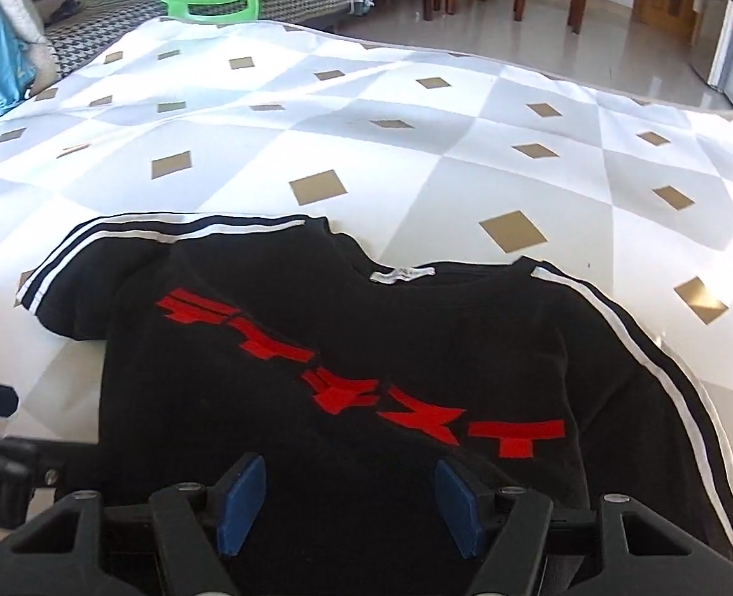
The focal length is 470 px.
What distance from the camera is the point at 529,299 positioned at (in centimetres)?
28.6

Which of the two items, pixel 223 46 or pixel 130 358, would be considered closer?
pixel 130 358

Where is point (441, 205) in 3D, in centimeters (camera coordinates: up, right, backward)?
(7.7, 6.2, -38.7)

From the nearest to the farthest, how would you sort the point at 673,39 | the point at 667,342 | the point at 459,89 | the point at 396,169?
the point at 667,342, the point at 396,169, the point at 459,89, the point at 673,39

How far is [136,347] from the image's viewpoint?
0.22 meters

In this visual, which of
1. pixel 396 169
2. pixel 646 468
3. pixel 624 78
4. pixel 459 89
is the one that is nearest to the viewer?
pixel 646 468

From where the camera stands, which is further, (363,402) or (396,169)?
(396,169)

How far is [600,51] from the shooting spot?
2096 mm

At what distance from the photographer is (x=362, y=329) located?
10.72 inches

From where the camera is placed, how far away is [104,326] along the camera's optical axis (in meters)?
0.28

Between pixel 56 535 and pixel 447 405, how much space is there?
19.0cm

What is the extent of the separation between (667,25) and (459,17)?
2.80m

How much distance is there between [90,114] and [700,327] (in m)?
0.80

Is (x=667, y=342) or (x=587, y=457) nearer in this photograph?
(x=587, y=457)

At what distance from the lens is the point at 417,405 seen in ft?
0.74

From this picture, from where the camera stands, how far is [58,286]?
277mm

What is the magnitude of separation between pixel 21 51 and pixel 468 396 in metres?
1.01

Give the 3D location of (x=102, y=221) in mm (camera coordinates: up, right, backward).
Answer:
(61, -194, -308)

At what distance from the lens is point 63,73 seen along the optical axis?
772 millimetres

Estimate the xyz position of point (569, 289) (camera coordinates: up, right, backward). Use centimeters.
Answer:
(0.8, 13.1, -28.7)

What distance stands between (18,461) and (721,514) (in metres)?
0.32

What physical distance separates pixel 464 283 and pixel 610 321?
9.9cm

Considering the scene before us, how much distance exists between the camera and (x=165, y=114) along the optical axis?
0.61m
